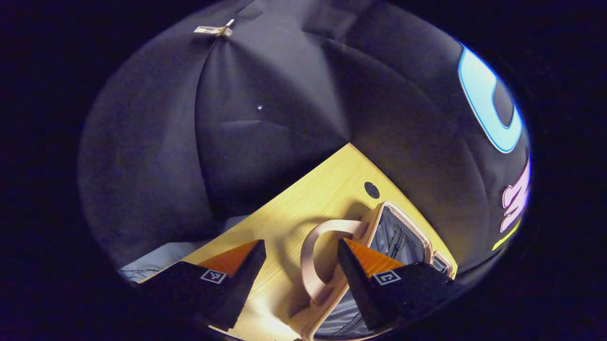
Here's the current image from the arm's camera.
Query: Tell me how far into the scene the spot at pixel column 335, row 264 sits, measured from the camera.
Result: ~18.2 centimeters.
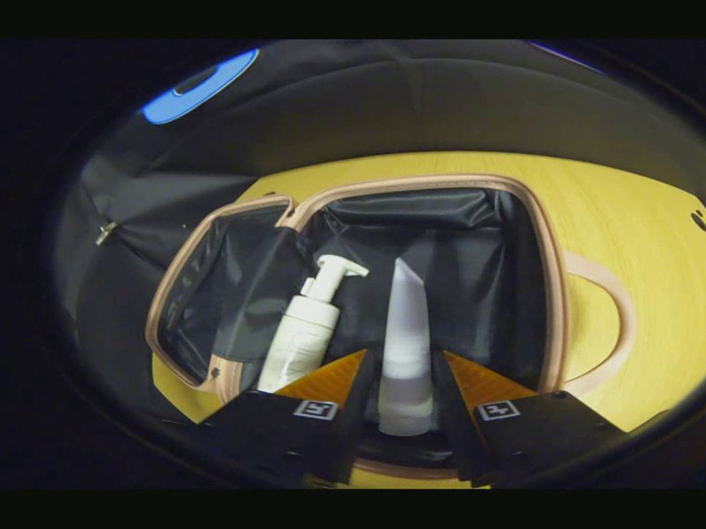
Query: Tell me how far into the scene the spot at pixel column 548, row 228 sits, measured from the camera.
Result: ~11.1 centimeters.
